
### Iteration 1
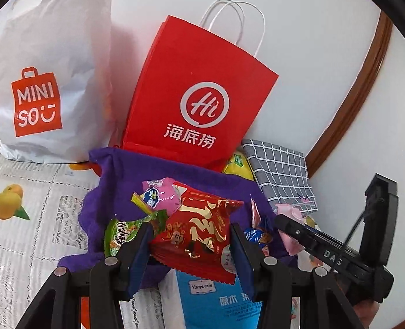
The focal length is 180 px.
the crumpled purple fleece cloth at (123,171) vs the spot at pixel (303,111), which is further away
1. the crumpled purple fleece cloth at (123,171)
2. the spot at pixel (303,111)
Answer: 2
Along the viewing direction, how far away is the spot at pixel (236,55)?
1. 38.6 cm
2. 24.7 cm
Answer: 2

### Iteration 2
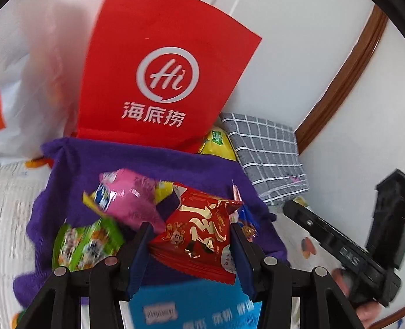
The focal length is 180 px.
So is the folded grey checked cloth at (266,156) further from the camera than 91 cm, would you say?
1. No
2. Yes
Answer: 1
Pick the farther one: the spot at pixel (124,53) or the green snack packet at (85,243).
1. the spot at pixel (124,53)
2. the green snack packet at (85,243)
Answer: 1
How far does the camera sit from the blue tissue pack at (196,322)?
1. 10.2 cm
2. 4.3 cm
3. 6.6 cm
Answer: 1
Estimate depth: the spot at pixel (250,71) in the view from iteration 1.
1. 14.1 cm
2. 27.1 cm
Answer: 2
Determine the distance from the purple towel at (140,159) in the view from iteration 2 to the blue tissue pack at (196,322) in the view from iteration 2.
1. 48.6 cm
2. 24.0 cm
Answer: 2
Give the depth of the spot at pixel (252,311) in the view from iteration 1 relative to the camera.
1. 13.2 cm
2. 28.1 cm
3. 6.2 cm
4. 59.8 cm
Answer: 1
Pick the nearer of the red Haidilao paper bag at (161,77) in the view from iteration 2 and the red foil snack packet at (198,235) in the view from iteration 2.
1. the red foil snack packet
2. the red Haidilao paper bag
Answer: 1
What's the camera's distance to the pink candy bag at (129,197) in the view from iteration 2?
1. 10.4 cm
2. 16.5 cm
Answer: 2
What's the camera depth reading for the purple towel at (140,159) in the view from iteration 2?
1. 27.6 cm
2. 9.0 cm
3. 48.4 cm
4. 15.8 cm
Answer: 1
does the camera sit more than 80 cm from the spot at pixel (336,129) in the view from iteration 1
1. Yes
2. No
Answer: 2
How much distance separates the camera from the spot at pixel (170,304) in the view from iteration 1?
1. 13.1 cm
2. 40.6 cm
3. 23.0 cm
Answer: 1
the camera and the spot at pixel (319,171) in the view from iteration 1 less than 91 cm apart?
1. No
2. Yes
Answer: 2
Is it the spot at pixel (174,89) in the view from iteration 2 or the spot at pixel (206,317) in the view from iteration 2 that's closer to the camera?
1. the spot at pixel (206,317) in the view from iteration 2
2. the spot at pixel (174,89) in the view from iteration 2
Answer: 1
